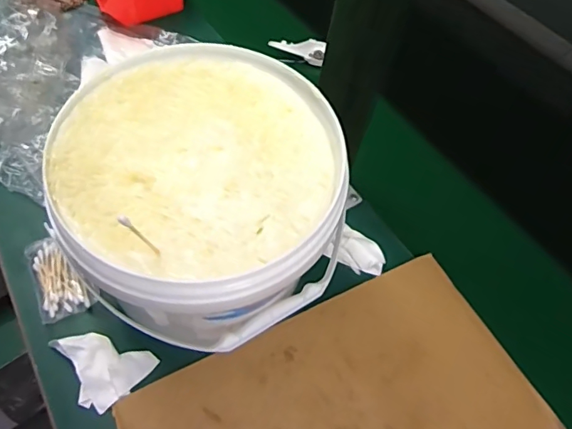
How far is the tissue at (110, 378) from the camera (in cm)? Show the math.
Endpoints: (80, 406), (150, 351)
Actual span ≈ 8.3 cm
Span in the image = √((150 − 80)² + (406 − 351)²) = 89 px
Focal length ≈ 470 px
Depth = focal length × actual span / span in the image = 470 × 8.3 / 89 = 43.8 cm
